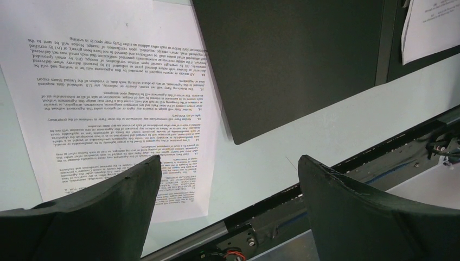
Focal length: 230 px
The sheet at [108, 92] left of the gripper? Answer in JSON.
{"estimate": true}

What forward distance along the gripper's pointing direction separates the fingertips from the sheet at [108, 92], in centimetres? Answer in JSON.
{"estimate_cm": 10.7}

